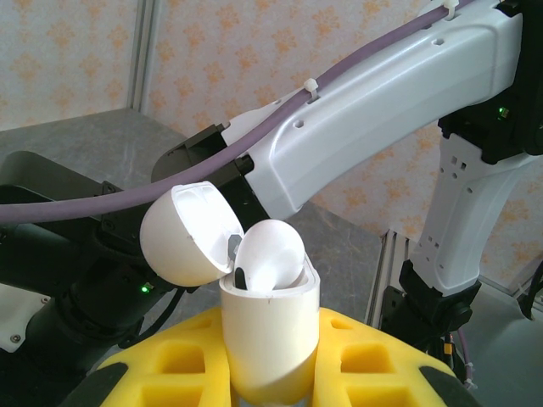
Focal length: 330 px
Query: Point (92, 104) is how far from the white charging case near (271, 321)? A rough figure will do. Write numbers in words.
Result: eighty-seven centimetres
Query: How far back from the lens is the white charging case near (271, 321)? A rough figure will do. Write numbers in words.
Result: six centimetres
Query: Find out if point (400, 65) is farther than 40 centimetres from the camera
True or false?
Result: false
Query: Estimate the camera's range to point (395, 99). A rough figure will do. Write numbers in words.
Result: nineteen centimetres
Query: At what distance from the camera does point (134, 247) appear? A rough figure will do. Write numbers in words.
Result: nineteen centimetres
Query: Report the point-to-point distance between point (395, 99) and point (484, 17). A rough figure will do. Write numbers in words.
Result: seven centimetres
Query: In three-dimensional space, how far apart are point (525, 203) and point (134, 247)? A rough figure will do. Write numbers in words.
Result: seventy-three centimetres
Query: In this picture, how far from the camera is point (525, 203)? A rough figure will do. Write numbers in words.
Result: sixty-four centimetres
